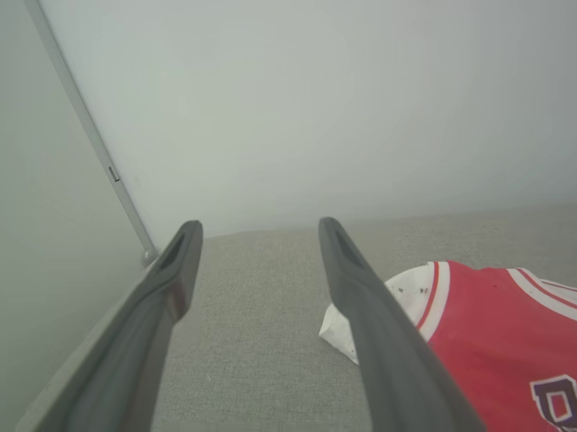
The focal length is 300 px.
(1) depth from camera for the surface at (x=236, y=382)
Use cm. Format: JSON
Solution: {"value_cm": 25.2}
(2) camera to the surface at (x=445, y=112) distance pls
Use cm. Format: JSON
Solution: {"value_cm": 50.8}
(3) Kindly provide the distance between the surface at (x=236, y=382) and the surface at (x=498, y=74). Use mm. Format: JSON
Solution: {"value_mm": 575}
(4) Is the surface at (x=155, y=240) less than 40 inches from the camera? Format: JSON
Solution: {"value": true}
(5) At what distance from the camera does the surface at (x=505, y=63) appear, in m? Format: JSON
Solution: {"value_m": 0.460}
